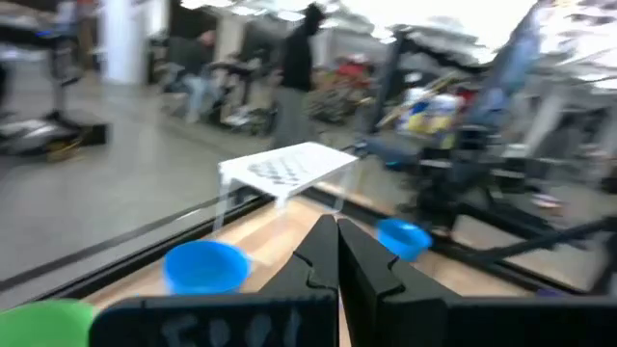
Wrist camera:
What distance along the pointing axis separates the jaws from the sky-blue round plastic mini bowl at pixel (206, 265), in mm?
295 millimetres
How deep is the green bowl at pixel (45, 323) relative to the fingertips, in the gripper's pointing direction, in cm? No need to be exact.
16 centimetres
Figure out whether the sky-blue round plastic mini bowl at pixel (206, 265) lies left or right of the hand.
Left
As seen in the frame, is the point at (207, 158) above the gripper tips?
Yes
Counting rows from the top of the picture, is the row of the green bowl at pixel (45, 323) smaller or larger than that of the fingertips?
Larger
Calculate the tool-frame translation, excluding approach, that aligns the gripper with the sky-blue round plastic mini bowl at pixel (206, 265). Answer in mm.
Left by 167 millimetres, down by 229 millimetres
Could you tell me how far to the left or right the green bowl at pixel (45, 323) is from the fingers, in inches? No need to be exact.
Left by 11 inches
